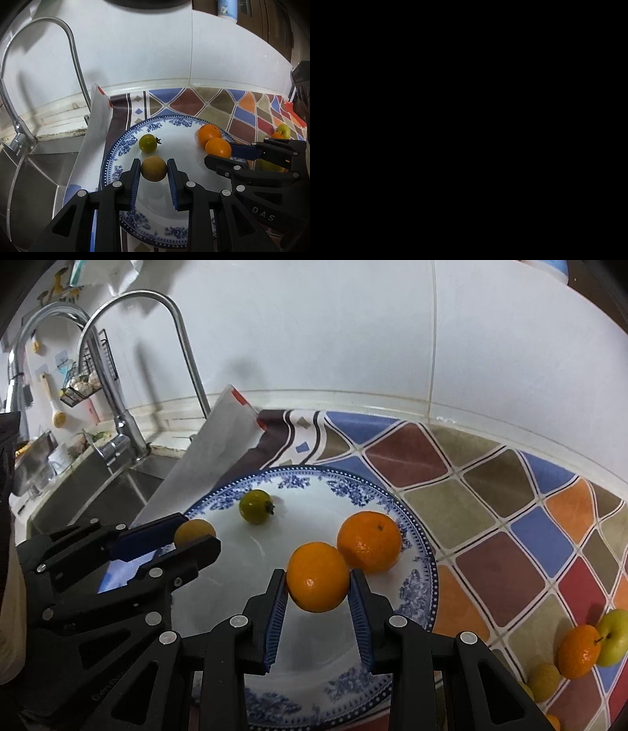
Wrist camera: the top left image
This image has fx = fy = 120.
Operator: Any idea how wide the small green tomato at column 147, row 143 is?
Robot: 2.8 centimeters.
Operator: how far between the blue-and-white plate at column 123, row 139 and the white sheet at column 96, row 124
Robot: 5.5 centimeters.
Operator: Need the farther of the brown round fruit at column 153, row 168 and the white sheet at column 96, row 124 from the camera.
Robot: The white sheet.
